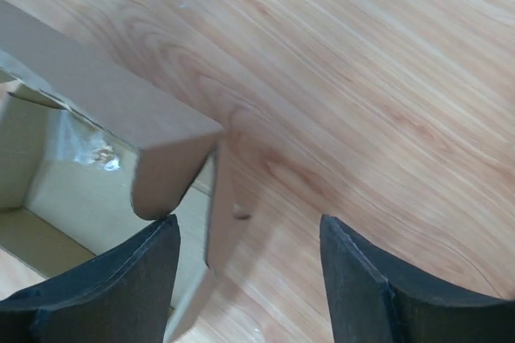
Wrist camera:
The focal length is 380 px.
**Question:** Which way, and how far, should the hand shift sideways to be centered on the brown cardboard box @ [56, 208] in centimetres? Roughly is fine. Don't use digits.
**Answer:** Fifteen centimetres to the left

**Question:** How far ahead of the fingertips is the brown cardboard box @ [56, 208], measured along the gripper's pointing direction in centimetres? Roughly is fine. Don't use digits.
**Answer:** Nine centimetres

